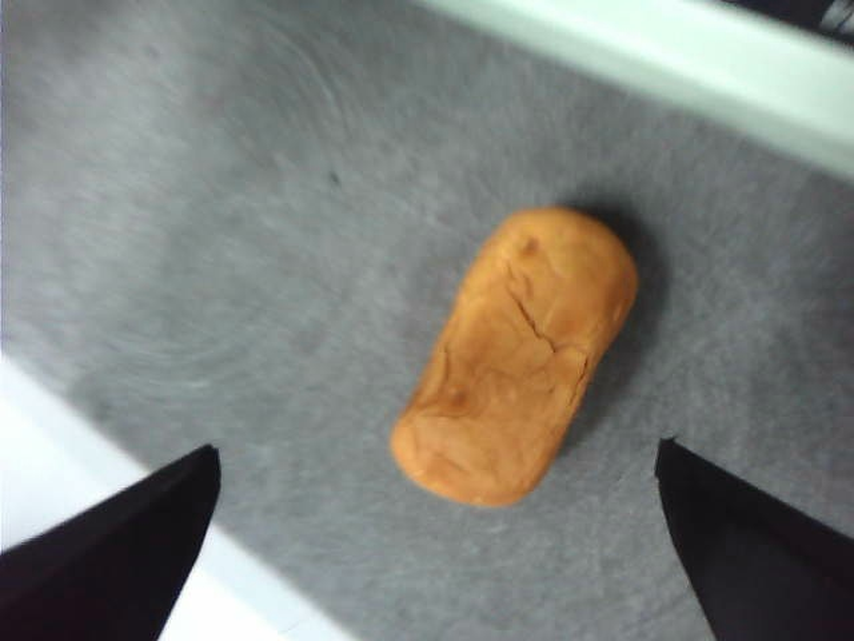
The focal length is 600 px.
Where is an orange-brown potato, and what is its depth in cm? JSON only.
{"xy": [543, 301], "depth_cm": 16.1}
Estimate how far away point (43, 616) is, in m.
0.076
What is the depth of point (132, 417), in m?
0.257
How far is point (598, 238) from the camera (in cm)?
16.9
